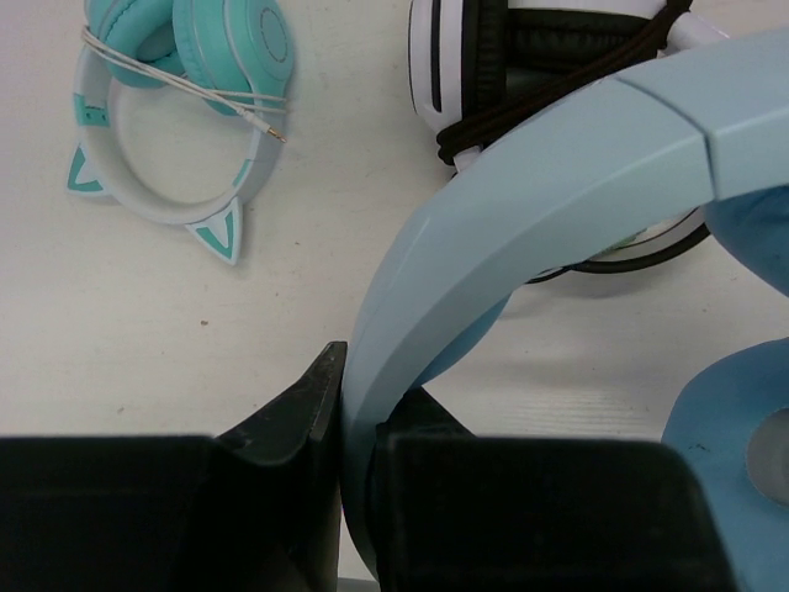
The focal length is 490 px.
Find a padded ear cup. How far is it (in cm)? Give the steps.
Pixel: (475, 56)
Endpoints: (461, 58), (504, 58)
Span in pixels = 504 - 461 = 43 px
Physical span ~ 2.2 cm
Distance = focal length * physical span / span in pixels = 490 * 2.2 / 43 = 25.1 cm
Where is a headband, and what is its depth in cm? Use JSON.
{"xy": [100, 173], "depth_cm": 38.1}
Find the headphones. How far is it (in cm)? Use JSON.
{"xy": [220, 49], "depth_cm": 30.0}
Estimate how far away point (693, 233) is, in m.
0.268
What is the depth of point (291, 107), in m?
0.366
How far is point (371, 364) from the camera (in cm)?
8.5
